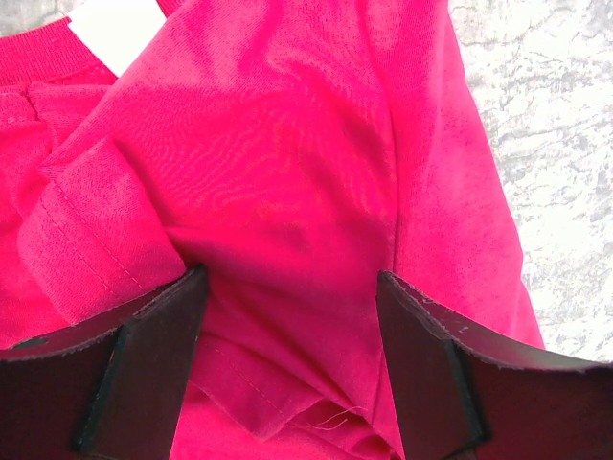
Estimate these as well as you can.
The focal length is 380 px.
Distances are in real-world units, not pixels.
Now find how far pixel [285, 402] is from pixel [273, 436].
Answer: Estimated: 2.2 centimetres.
what is distance of pixel [180, 111] to the camera
Answer: Looks like 13.5 centimetres.
Pixel [232, 408] vs pixel [531, 356], which is nearer the lens?
Answer: The nearer one is pixel [531, 356].
Depth to pixel [338, 224], please.
Answer: I'd estimate 15.6 centimetres.
Depth estimate for pixel [285, 402], please.
Answer: The depth is 15.8 centimetres.
What's the z-distance of pixel [273, 436] from the camera?
Answer: About 16.6 centimetres from the camera.
